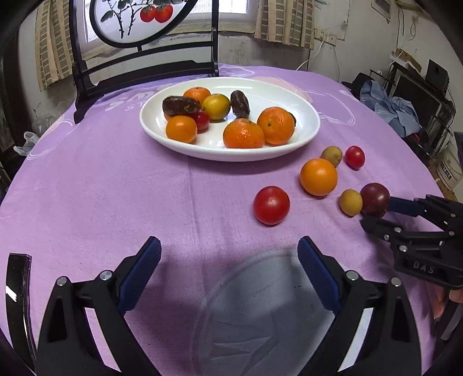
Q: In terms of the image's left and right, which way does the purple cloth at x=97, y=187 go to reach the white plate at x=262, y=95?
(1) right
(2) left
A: 1
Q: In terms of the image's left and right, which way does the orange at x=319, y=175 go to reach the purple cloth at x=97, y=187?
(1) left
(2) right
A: 1
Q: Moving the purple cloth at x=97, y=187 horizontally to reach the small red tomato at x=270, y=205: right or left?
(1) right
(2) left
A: 1
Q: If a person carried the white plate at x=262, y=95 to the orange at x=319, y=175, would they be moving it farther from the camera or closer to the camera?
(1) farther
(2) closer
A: 2
